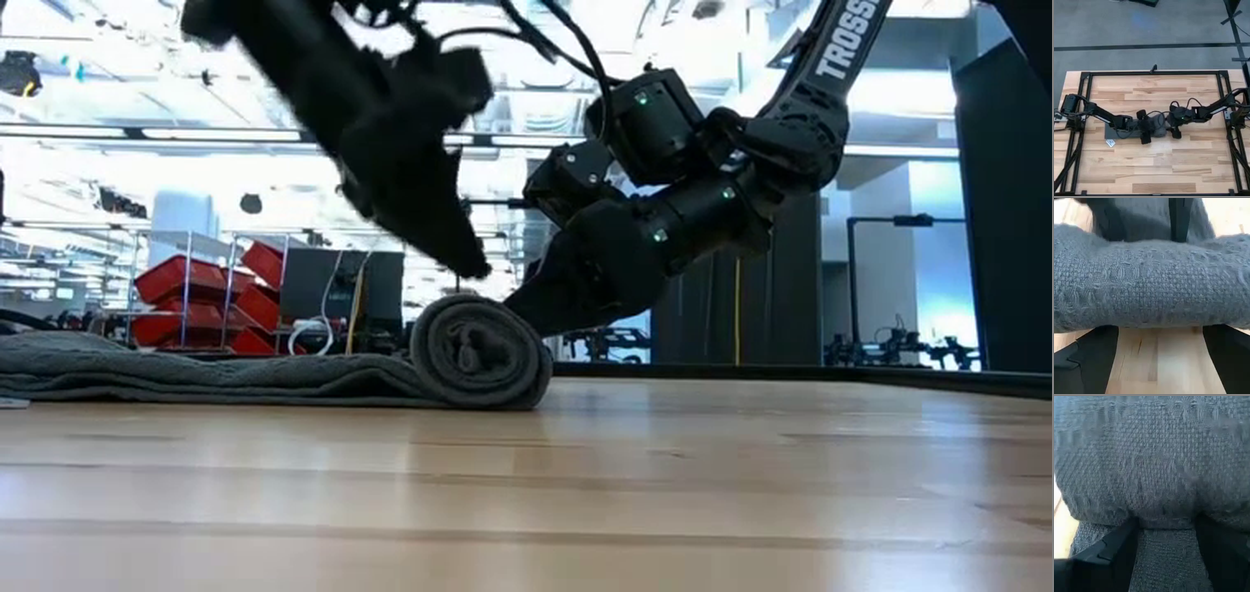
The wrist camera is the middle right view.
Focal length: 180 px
Input: the roll at pixel <1158, 280> less than 2 centimeters from the end effector fingertips
A: No
B: Yes
Output: A
